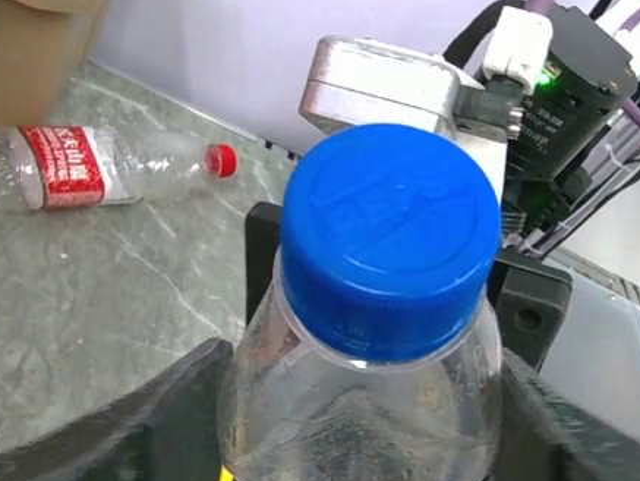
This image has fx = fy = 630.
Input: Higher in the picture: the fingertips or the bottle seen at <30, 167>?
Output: In the picture, the bottle seen at <30, 167> appears higher than the fingertips.
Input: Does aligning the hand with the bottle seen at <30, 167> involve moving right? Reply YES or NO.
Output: NO
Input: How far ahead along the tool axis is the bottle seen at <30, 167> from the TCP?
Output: Along the tool axis, the bottle seen at <30, 167> sits beyond the tool tip by 278 mm.
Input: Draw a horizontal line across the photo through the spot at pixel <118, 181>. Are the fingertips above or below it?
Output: In the photo, the fingertips are below the spot at pixel <118, 181>.
